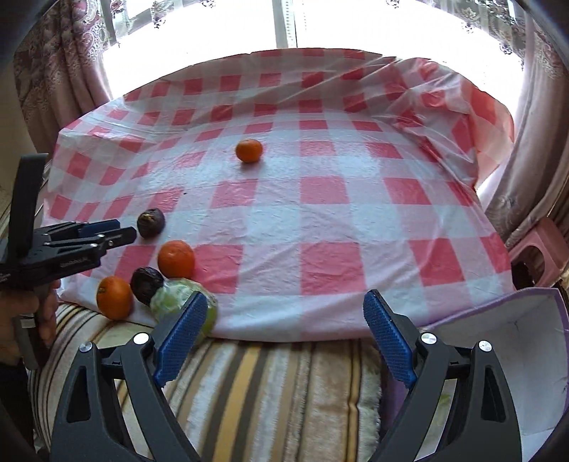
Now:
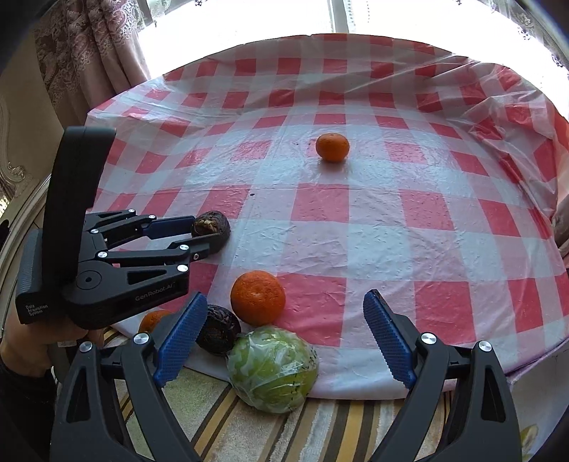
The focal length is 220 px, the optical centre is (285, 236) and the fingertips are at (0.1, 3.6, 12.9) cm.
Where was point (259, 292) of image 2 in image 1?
[173, 252]
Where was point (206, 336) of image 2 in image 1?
[142, 289]
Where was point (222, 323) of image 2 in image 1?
[150, 277]
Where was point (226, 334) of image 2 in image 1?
[153, 286]
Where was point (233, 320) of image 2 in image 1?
[159, 275]
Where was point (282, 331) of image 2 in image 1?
[190, 280]
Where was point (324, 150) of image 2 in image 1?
[241, 154]
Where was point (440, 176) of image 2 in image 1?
[345, 163]
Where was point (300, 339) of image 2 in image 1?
[204, 289]
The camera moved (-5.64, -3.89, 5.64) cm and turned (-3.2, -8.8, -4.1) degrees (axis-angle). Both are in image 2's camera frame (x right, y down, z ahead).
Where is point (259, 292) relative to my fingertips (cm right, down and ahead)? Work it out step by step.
Match in image 1: (173, 252)
Lens distortion: small
With the camera's turn undone = (173, 252) rotated by (3.2, 8.8, 4.1) degrees = (213, 233)
Parallax in y = 233 - 292 = -59 px
Pixels from centre = 233 - 236 = -3 px
Depth = (focal length · move down - pixels from centre · move ahead) / parallax = (220 · (-3.89) - (-3) · 5.64) / (-59) = (-855.8 - (-16.92)) / (-59) = -838.88 / (-59) = 14.2 cm
Right of the camera ≈ -1.7 cm
Down from the camera ≈ 3.8 cm
Offset = (right, down, depth) - fingertips = (-1.7, 3.8, 14.2) - (0.1, 3.6, 12.9) = (-1.8, 0.2, 1.3) cm
Between the fingers? maybe
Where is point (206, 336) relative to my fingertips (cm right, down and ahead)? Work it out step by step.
Match in image 1: (142, 289)
Lens distortion: large, but it has little effect on this depth
With the camera's turn undone = (142, 289) rotated by (3.2, 8.8, 4.1) degrees = (185, 264)
Parallax in y = 264 - 336 = -72 px
Pixels from centre = 264 - 236 = 28 px
Depth = (focal length · move down - pixels from centre · move ahead) / parallax = (220 · (-3.89) - 28 · 5.64) / (-72) = (-855.8 - 157.92) / (-72) = -1013.72 / (-72) = 14.1 cm
Right of the camera ≈ -5.8 cm
Down from the camera ≈ 7.3 cm
Offset = (right, down, depth) - fingertips = (-5.8, 7.3, 14.1) - (0.1, 3.6, 12.9) = (-5.9, 3.7, 1.2) cm
Between the fingers? no
